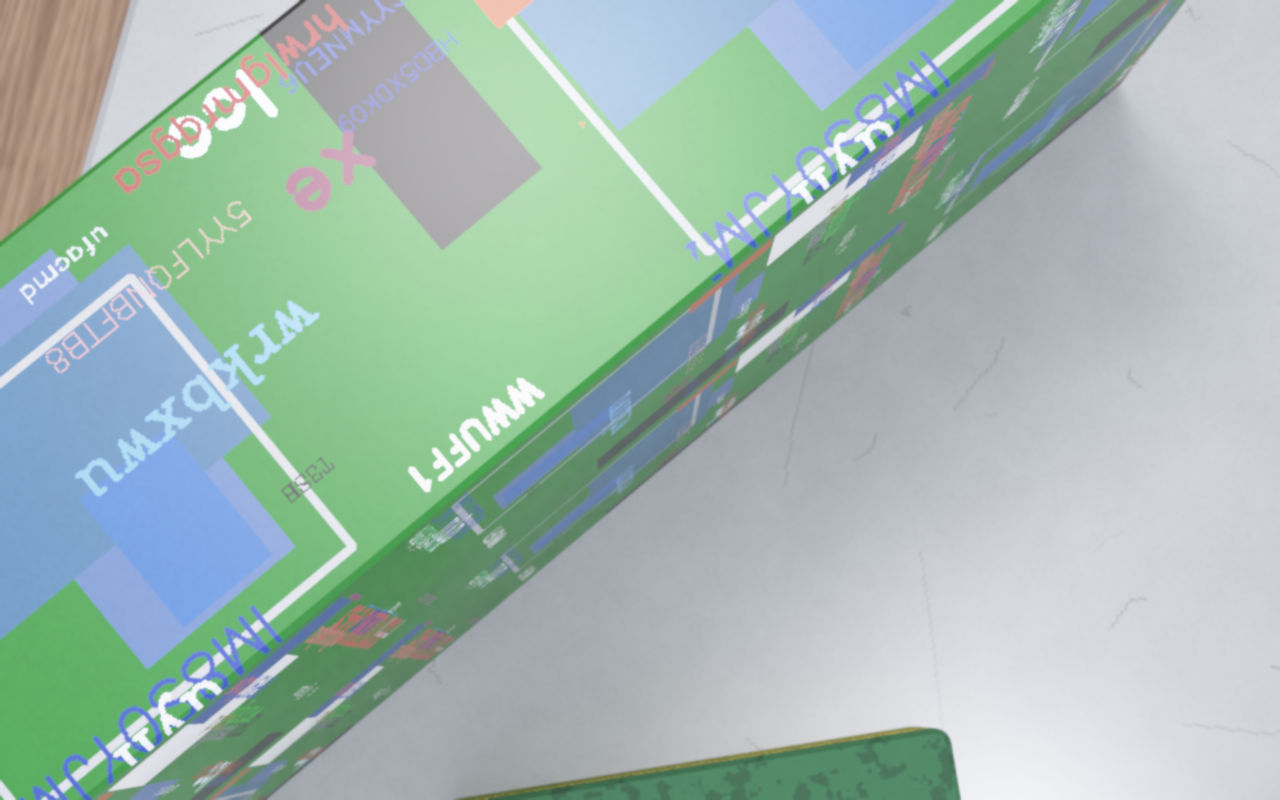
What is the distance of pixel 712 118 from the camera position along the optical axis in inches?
11.22

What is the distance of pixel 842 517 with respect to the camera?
47.4cm

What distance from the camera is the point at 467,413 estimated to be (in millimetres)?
281

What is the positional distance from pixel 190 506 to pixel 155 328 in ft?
0.07

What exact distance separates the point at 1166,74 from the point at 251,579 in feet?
0.88

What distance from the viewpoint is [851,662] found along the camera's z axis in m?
0.47

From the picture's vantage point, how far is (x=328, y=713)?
403mm

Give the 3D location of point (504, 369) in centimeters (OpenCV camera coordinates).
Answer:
(-1.6, -0.4, 28.1)

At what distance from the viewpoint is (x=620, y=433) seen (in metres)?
0.36

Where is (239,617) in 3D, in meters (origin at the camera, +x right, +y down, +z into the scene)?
(-0.046, 0.025, 0.278)

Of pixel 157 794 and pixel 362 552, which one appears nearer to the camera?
pixel 362 552

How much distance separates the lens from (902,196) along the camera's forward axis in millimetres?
358

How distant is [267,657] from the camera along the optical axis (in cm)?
28.2

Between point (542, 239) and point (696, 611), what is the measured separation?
199 millimetres

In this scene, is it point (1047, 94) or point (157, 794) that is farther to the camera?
point (1047, 94)

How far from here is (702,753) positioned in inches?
18.43

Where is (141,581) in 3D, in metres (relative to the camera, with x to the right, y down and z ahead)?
(-0.057, 0.021, 0.278)

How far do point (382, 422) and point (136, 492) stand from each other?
0.097 feet

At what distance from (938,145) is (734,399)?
131 millimetres

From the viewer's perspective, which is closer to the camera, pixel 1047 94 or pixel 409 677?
pixel 1047 94

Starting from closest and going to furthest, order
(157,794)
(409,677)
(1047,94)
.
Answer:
1. (157,794)
2. (1047,94)
3. (409,677)

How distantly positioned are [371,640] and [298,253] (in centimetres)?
8.6

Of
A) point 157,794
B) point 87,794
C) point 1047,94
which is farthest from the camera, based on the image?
point 1047,94
